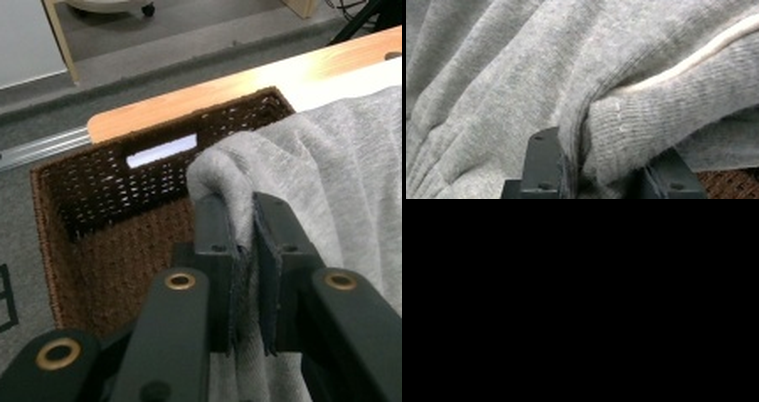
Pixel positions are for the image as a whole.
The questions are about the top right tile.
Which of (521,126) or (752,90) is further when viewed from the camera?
(521,126)

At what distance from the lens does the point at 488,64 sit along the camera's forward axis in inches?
5.94

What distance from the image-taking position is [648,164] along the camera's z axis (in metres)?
0.087

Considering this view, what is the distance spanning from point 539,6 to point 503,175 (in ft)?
0.202

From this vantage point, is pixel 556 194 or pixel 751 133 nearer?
pixel 556 194

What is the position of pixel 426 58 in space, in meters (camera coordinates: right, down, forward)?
(-0.070, -0.018, 0.171)

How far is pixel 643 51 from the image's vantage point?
8.8cm

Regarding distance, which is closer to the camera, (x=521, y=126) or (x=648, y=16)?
(x=648, y=16)

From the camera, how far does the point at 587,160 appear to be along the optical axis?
0.090 m

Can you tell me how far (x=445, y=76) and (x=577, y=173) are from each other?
9.4 centimetres

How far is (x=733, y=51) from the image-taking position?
80 mm

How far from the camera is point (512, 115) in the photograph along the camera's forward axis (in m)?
0.124

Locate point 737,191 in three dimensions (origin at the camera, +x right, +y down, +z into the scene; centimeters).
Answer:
(14.3, 8.6, 35.7)

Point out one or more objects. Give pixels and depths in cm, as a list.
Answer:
- garment (560, 39): 11.8 cm

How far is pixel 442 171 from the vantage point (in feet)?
0.491

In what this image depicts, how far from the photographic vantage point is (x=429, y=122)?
0.164 meters

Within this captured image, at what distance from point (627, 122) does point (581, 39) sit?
3.8 centimetres

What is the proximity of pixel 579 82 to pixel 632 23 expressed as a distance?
0.019 meters
